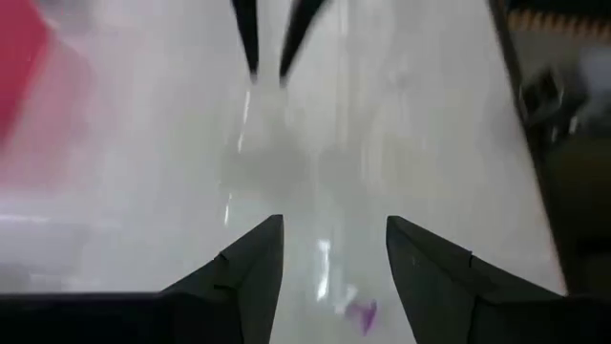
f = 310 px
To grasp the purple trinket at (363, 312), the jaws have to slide right.
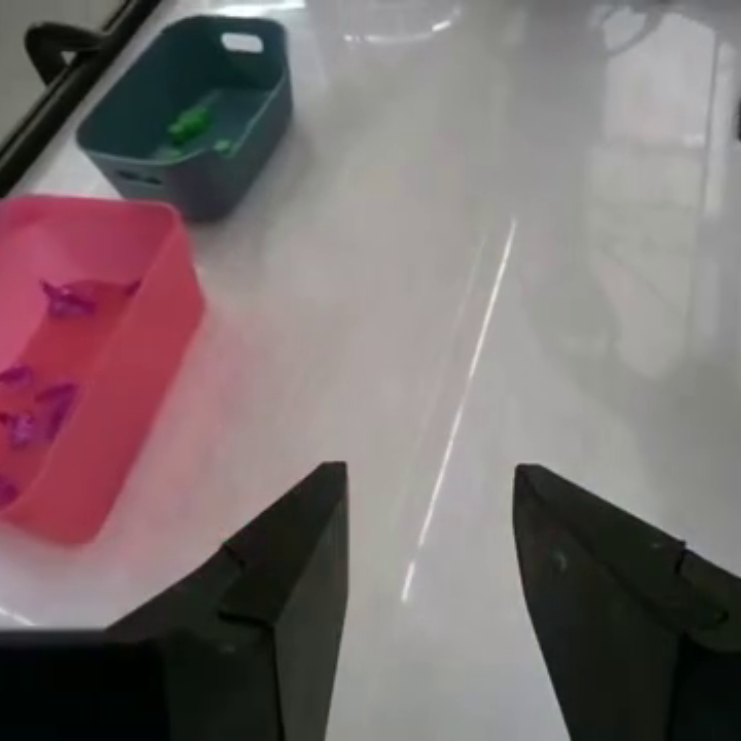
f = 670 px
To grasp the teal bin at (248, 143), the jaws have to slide left.
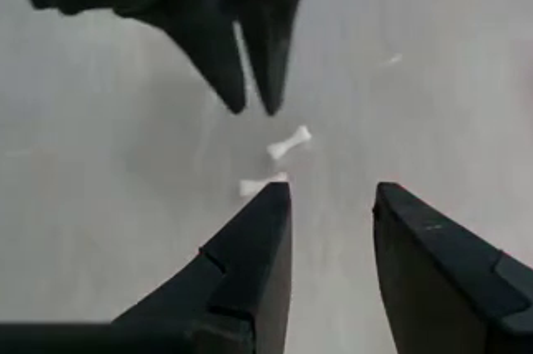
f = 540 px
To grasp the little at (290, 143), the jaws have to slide left.
